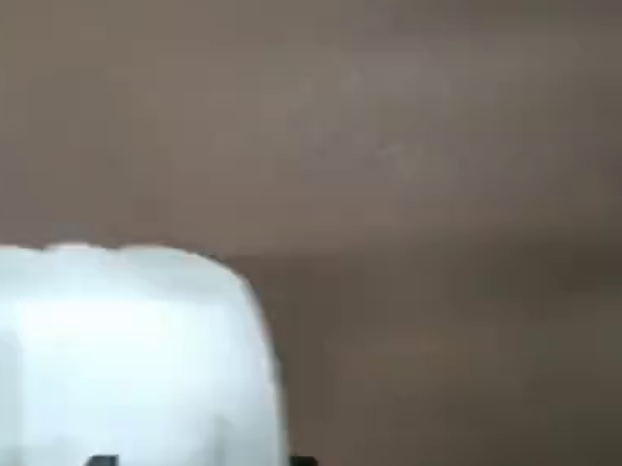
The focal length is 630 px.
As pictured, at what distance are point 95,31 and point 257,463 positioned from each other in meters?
0.141

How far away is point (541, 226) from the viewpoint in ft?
0.743

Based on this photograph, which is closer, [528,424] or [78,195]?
[78,195]

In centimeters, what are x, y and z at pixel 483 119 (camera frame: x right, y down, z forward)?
(5.7, -3.8, 22.3)

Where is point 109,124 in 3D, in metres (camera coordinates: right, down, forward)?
(-0.064, -0.035, 0.197)

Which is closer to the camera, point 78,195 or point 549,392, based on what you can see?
point 78,195

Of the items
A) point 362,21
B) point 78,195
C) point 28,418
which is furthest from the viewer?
point 362,21

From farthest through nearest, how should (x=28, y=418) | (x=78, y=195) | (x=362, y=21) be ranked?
(x=362, y=21)
(x=78, y=195)
(x=28, y=418)

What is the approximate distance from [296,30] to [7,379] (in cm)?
14.0

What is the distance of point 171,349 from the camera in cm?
16.8

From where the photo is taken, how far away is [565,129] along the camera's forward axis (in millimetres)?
230

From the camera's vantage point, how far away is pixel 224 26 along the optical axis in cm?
20.6

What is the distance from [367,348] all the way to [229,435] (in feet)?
0.200

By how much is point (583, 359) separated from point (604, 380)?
0.035 feet

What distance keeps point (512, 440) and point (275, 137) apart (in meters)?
0.131

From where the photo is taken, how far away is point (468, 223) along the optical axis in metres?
0.221

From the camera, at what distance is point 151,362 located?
16.6 cm

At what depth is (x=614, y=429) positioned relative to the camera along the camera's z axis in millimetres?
228

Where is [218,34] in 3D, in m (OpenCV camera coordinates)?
(-0.030, -0.063, 0.205)

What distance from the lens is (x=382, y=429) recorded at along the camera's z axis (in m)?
0.212

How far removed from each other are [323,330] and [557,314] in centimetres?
8.2

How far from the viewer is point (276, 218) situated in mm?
208

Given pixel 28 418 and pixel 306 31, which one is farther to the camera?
pixel 306 31
